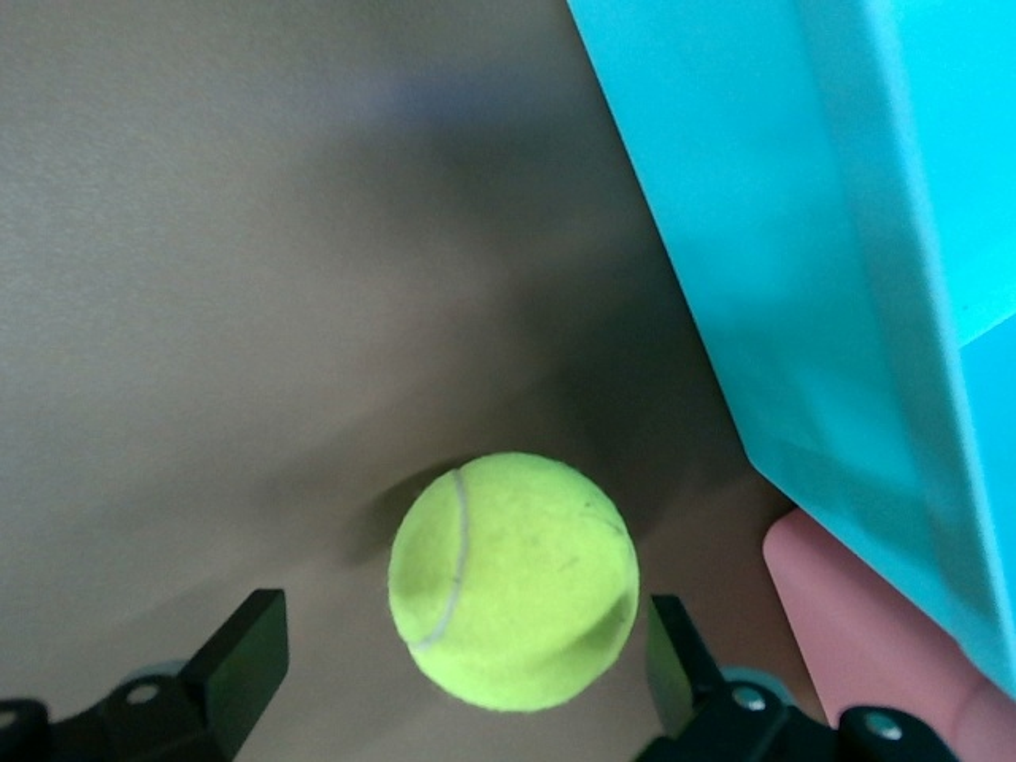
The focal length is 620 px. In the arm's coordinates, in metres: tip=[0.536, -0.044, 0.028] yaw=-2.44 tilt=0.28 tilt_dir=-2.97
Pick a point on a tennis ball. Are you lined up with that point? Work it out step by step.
Tennis ball: at (511, 580)
Going straight down, the gripper lands at: (471, 607)
Offset right in the picture ≈ 0.005 m
Offset up in the picture ≈ 0.020 m
Picture right, in the arm's axes = (cos(yaw), sin(yaw)) = (cos(-2.44), sin(-2.44)) = (-0.764, -0.645)
Picture up, in the arm's axes = (-sin(yaw), cos(yaw)) = (0.645, -0.764)
Move = offset right × picture right + offset up × picture up = 0.005 × (-0.764, -0.645) + 0.020 × (0.645, -0.764) = (0.009, -0.019) m
New position = tip + move = (0.536, -0.044) + (0.009, -0.019) = (0.545, -0.063) m
Length of the move = √(0.009² + (-0.019)²) = 0.021 m
Lined up (within 0.02 m)? 0.021 ≥ 0.02, so no
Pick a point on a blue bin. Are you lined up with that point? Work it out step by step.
Blue bin: at (762, 270)
Going straight down, the gripper lands at: (471, 607)
Offset right in the picture ≈ 0.063 m
Offset up in the picture ≈ 0.088 m
Picture right, in the arm's axes = (cos(yaw), sin(yaw)) = (cos(-2.44), sin(-2.44)) = (-0.764, -0.645)
Picture up, in the arm's axes = (-sin(yaw), cos(yaw)) = (0.645, -0.764)
Move = offset right × picture right + offset up × picture up = 0.063 × (-0.764, -0.645) + 0.088 × (0.645, -0.764) = (0.009, -0.108) m
New position = tip + move = (0.536, -0.044) + (0.009, -0.108) = (0.545, -0.152) m
Length of the move = √(0.009² + (-0.108)²) = 0.108 m
Lined up (within 0.02 m)? 0.108 ≥ 0.02, so no
